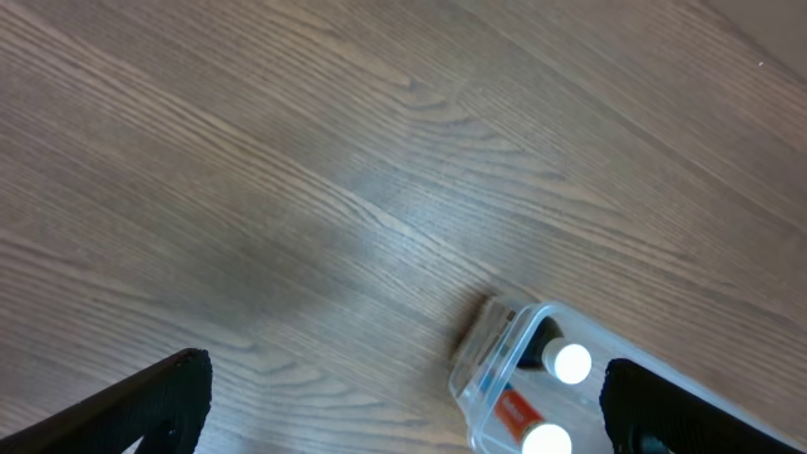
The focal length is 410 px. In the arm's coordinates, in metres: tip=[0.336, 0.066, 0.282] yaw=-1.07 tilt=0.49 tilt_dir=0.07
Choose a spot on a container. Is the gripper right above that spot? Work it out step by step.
Container: pixel (486, 373)
Going straight down, the gripper lands at: (335, 260)
Offset right in the picture ~ 0.120 m
Offset up in the picture ~ -0.089 m
Picture right, in the arm's axes = (cos(yaw), sin(yaw)) = (cos(-1.07), sin(-1.07)) = (0.480, -0.877)
Picture up, in the arm's axes = (-sin(yaw), cos(yaw)) = (0.877, 0.480)
Move = offset right * picture right + offset up * picture up = 0.120 * (0.480, -0.877) + (-0.089) * (0.877, 0.480) = (-0.020, -0.148) m
New position = tip + move = (0.336, 0.066) + (-0.020, -0.148) = (0.316, -0.082) m
Length of the move = sqrt((-0.020)**2 + (-0.148)**2) = 0.149 m
Lined up (within 0.02 m)? 0.149 >= 0.02, so no
